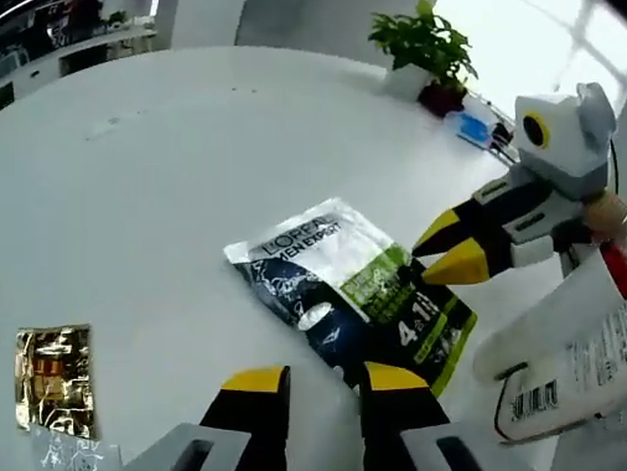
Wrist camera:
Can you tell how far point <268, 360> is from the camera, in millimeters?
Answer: 121 millimeters
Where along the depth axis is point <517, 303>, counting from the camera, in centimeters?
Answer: 21.0 centimeters
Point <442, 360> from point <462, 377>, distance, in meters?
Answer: 0.023 meters
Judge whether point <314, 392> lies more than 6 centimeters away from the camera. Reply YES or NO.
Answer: YES
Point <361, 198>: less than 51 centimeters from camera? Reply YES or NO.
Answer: YES
